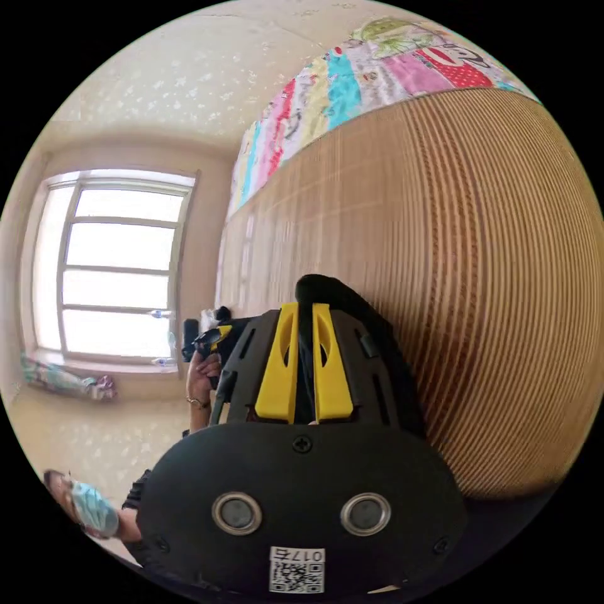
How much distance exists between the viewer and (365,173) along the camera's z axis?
272 millimetres

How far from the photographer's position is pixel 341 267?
1.091ft

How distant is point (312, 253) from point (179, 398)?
6.947ft

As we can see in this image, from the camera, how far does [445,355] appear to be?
7.31 inches

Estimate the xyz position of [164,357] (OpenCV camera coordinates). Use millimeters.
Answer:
(-1498, 519, 1521)

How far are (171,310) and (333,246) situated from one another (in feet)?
5.861

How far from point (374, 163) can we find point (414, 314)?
0.288 metres

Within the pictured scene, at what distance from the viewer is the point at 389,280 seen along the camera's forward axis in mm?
256

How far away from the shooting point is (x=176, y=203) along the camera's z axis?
142.2 centimetres

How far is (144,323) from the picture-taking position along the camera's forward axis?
1396mm

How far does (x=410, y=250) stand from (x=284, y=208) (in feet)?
1.354

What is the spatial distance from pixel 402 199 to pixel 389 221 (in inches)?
1.75

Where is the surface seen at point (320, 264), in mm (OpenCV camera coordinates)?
(38, -97, 377)

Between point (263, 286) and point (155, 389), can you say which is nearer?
point (263, 286)

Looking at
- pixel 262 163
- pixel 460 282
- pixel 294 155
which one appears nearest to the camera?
pixel 460 282

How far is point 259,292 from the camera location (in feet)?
2.046

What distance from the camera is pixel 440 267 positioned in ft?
0.635

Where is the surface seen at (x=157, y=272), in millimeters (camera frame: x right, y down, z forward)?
(-1473, -366, 1409)

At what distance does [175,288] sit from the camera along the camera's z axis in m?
1.432

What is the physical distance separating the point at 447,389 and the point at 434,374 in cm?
2.8

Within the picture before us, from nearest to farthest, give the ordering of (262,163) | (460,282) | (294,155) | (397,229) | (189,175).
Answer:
1. (460,282)
2. (397,229)
3. (294,155)
4. (262,163)
5. (189,175)

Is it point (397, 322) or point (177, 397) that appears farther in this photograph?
point (177, 397)

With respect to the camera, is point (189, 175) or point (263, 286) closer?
point (263, 286)
